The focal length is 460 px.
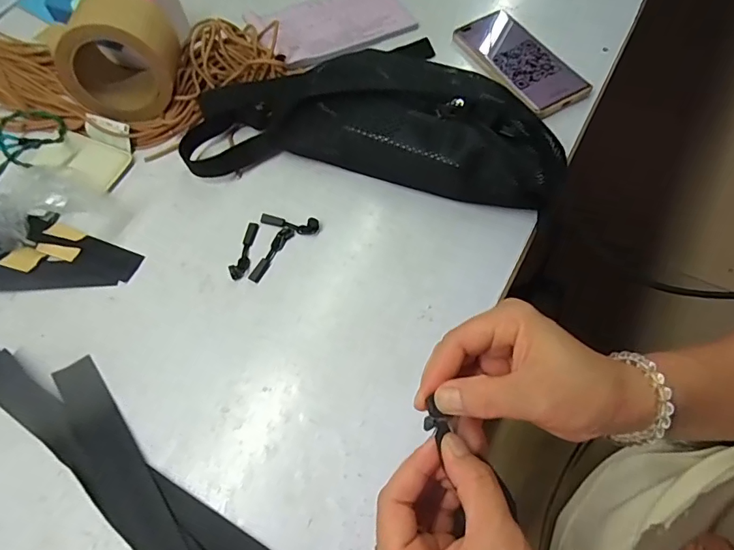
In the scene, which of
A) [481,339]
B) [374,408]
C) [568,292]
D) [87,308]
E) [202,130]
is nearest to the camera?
[481,339]

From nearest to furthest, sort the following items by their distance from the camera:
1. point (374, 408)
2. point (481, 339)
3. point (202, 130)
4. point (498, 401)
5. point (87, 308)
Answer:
point (498, 401)
point (481, 339)
point (374, 408)
point (87, 308)
point (202, 130)

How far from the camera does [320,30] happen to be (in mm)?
565

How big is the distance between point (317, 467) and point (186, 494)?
0.10 meters

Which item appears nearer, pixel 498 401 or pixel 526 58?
pixel 498 401

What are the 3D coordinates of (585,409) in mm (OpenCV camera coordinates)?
(115, 71, 243)

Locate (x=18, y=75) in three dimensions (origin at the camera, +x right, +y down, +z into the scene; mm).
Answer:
(-413, -236, 542)

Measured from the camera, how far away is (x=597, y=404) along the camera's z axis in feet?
0.80

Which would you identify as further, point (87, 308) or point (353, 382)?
point (87, 308)

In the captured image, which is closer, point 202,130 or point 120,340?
point 120,340

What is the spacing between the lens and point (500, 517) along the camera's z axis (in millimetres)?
228

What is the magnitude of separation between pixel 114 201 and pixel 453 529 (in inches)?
16.60

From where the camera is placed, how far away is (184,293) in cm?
41.5

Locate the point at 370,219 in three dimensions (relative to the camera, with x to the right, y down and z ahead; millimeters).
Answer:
(3, -54, 446)

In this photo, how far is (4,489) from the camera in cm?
34.5

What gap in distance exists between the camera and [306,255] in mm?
429

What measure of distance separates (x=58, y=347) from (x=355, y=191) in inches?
11.81

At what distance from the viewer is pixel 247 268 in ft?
1.39

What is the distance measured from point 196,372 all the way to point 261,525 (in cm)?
13.0

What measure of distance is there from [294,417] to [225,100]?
1.067 ft

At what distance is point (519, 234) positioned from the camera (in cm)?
42.8

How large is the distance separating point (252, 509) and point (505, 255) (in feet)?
0.97

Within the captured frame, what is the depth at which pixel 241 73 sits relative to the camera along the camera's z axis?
0.53 m
